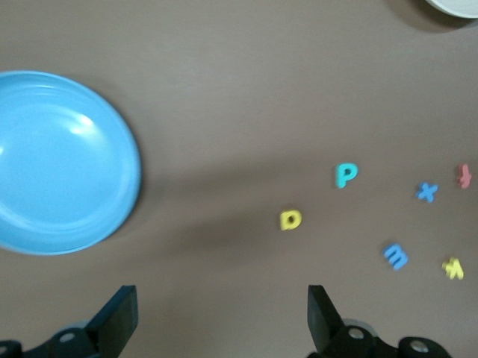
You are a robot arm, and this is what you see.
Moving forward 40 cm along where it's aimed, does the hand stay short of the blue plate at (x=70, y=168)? nope
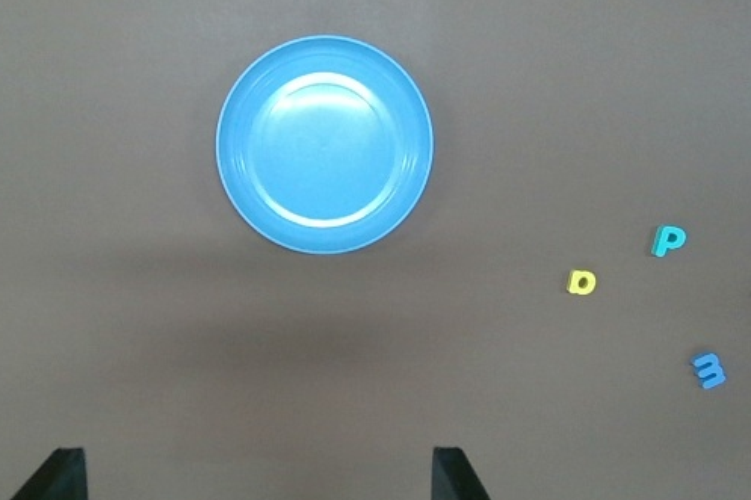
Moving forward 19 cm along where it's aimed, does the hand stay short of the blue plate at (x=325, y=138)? yep
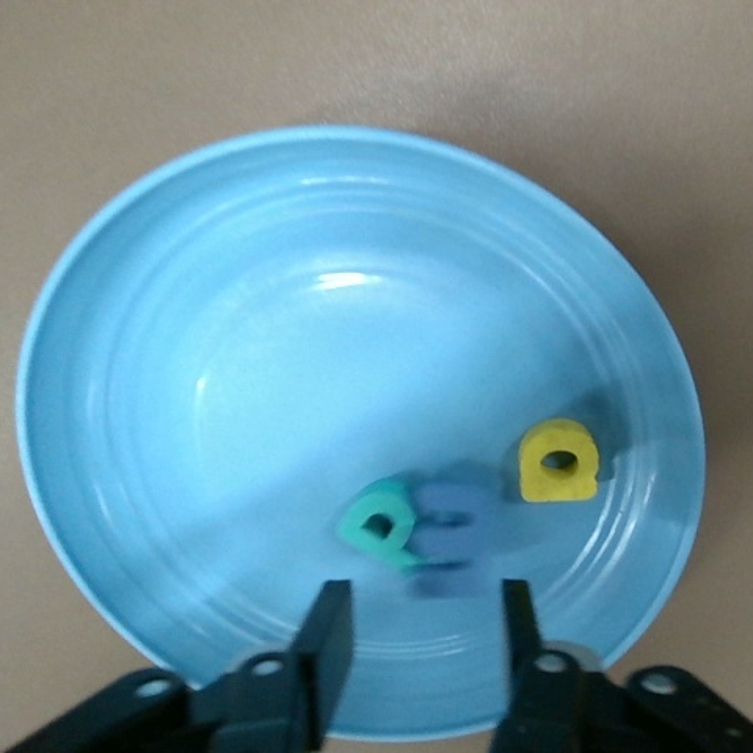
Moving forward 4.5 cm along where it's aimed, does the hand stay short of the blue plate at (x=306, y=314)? nope
